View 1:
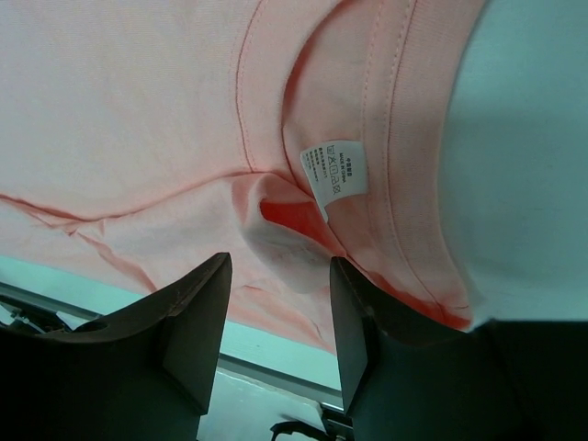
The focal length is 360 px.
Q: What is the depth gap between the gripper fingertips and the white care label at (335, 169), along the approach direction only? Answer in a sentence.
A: Along the gripper's pointing direction, the white care label at (335, 169) lies ahead of the fingertips by 28 millimeters.
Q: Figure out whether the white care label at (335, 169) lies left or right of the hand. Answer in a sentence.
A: Relative to my fingers, the white care label at (335, 169) is on my right.
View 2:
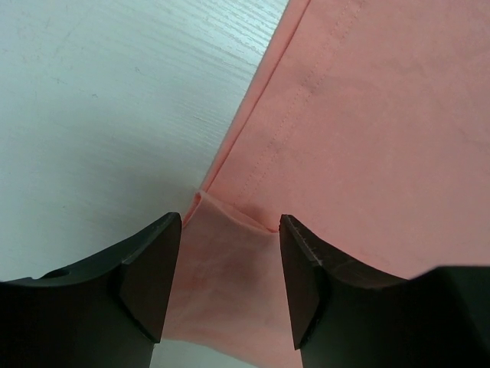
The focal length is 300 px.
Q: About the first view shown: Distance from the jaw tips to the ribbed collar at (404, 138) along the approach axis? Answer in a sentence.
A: The forward offset of the ribbed collar at (404, 138) from the gripper's fingertips along the tool axis is 23 millimeters.
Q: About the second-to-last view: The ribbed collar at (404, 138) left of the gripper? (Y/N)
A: N
